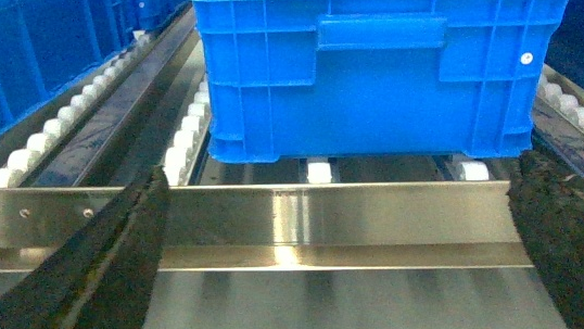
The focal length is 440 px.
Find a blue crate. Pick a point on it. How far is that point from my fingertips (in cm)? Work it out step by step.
Where the fingertips would meet: pixel (315, 200), depth ≈ 10.1 cm
Blue crate: pixel (382, 42), depth ≈ 35.2 cm
Ahead = object depth − fingertip depth = 35.2 − 10.1 = 25.1 cm
Right of the fingertips ≈ 7.7 cm
Down from the fingertips ≈ -7.1 cm
Straight-line distance = √(ahead² + right² + down²) = √(25.1² + 7.7² + (-7.1)²) = 27.2 cm
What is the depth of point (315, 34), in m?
0.36
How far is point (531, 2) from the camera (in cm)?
34.6
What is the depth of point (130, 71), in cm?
77.0
